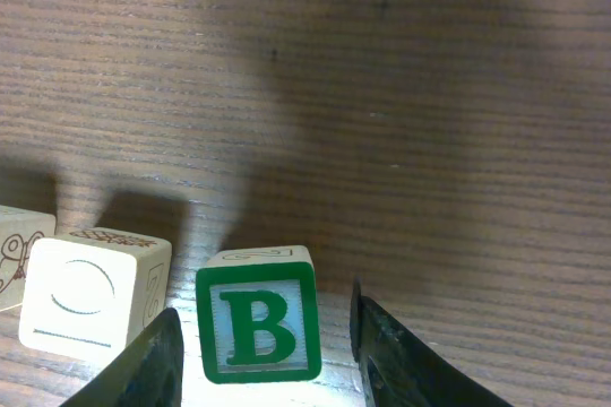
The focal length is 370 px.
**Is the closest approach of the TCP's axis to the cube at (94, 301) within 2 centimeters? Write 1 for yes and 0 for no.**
0

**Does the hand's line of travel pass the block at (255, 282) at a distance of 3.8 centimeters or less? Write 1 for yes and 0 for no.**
1

